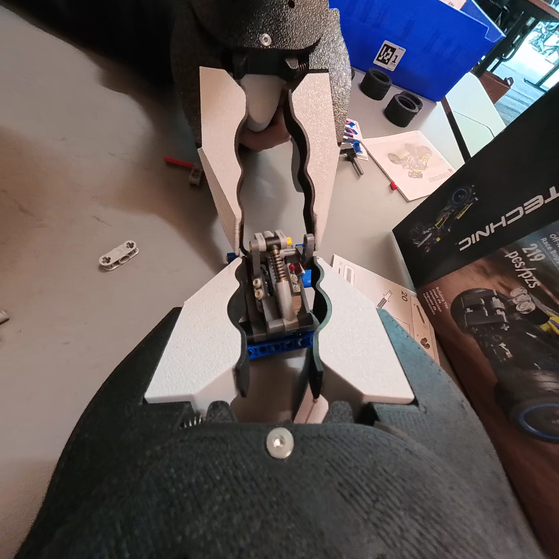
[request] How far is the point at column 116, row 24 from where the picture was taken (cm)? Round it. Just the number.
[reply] 21
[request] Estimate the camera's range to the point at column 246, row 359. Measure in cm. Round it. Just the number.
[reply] 7
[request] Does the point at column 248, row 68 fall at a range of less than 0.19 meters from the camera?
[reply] yes
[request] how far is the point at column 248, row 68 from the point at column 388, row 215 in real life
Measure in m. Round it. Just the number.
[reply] 0.19
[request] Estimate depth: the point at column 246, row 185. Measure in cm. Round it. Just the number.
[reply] 22
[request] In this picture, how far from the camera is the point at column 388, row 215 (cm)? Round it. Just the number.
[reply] 26
